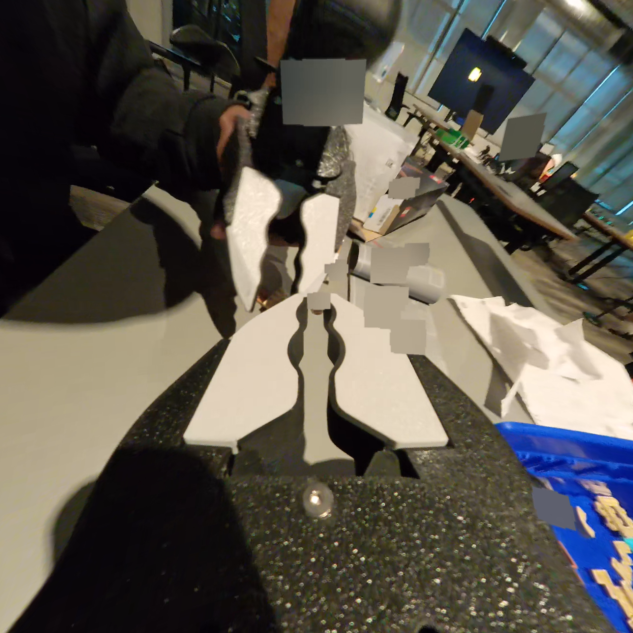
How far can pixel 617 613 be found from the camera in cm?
19.9

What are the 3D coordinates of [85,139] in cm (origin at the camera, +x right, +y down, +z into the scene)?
(-23.1, -17.7, 26.5)

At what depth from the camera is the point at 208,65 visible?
1.680 feet

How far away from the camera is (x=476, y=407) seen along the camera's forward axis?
7.3 cm

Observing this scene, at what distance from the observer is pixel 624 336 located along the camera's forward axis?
10.548 ft

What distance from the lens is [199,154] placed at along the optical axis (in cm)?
25.9

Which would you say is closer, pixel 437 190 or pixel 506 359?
pixel 506 359

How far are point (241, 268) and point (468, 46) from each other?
6.586m

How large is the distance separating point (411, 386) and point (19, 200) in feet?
0.956

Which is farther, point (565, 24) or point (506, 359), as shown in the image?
point (565, 24)

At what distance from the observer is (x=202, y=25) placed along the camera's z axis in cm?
136.5

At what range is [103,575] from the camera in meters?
0.041

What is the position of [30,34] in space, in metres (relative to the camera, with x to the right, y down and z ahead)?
(-0.180, -0.177, 0.167)

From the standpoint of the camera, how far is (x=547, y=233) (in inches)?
92.58

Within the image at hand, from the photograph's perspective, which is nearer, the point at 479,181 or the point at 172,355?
the point at 172,355

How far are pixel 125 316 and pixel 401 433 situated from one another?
218 mm

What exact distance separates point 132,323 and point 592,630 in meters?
0.245

